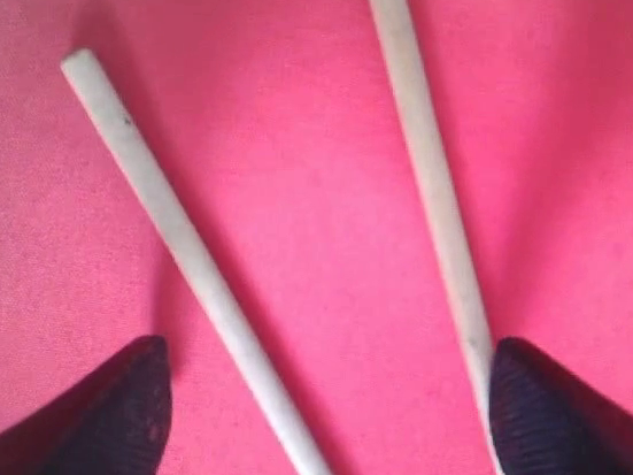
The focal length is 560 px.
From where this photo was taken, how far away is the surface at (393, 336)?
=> I'd estimate 5.1 inches.
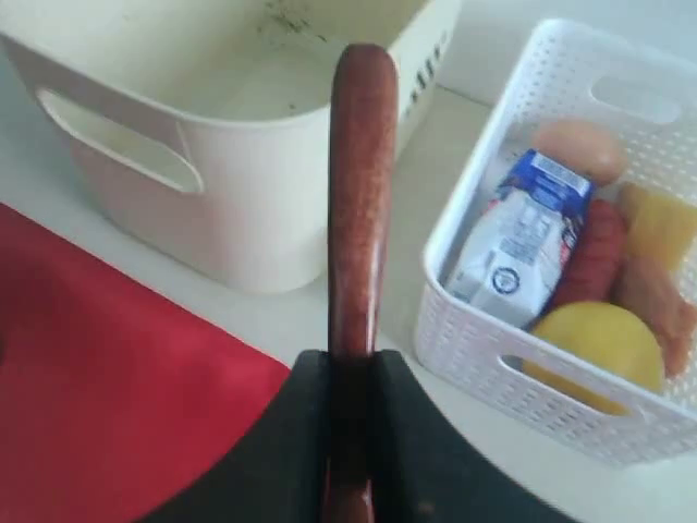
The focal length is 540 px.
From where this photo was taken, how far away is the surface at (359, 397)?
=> I'd estimate 4.1 inches.
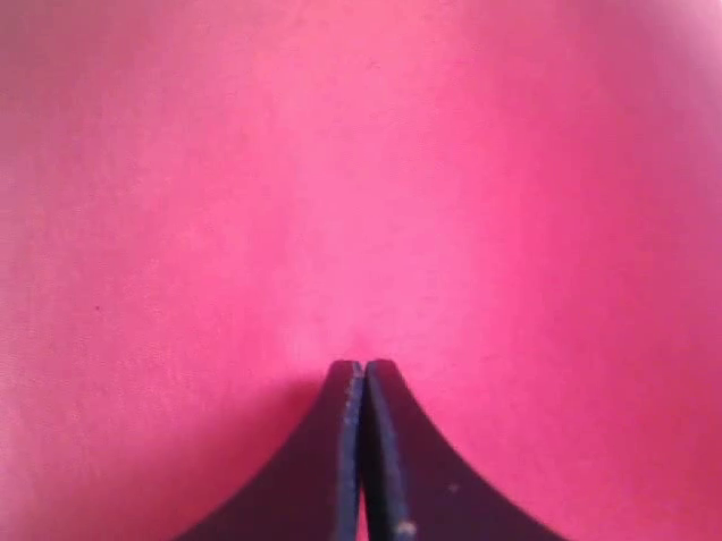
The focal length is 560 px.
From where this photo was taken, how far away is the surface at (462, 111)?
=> I'd estimate 5.4 inches.
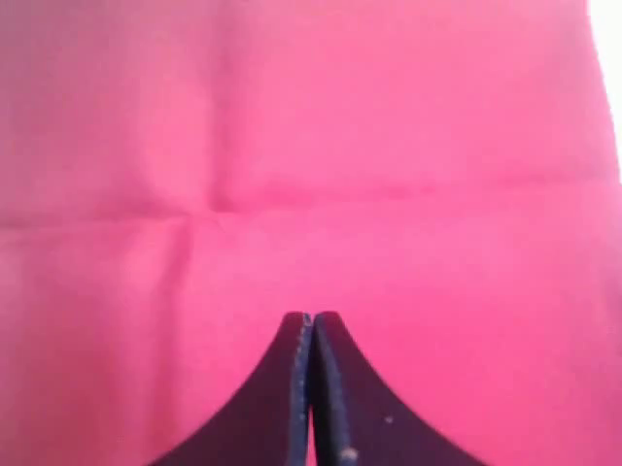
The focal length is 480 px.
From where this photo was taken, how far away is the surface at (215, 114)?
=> I'd estimate 7.8 inches.
